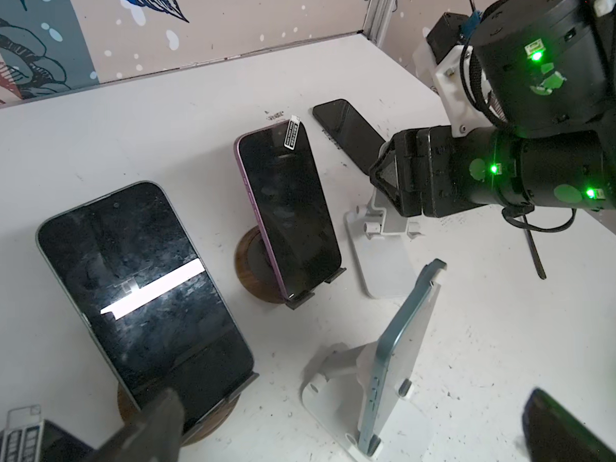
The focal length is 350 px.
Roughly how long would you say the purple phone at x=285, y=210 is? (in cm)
It's about 15.0 cm long.

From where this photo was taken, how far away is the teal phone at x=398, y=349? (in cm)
Depth: 17.9 cm.

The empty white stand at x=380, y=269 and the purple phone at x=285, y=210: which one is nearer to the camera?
That's the purple phone.

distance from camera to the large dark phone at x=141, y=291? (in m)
Maybe 0.217 m.

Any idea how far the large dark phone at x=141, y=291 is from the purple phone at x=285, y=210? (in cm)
12.5 cm or so.

